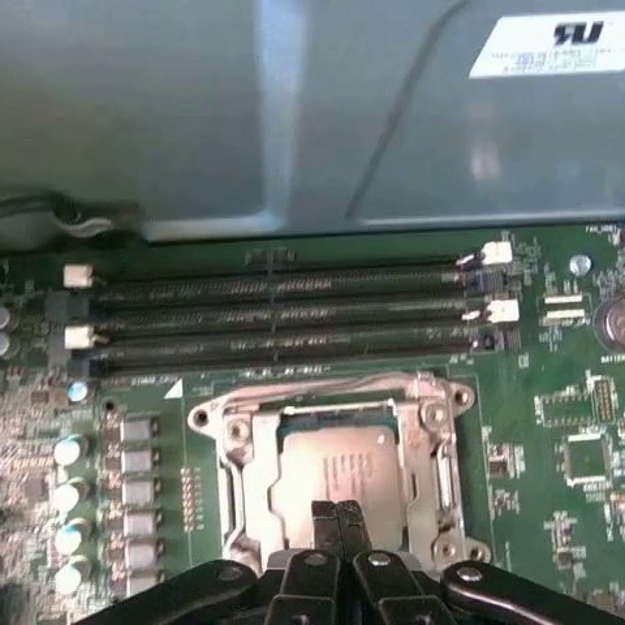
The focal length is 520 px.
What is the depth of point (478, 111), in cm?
11.1
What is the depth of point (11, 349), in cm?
17.9
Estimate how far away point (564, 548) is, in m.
0.185
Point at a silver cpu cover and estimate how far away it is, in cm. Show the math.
Location: (297, 443)
Endpoints: (220, 489), (457, 468)
Span in pixels = √((457 - 220)² + (489 - 468)²) = 238 px
True span ≈ 8.3 cm
Depth = focal length · true span / span in pixels = 520 · 8.3 / 238 = 18.1 cm
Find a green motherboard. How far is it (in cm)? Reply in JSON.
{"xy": [48, 378], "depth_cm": 18.0}
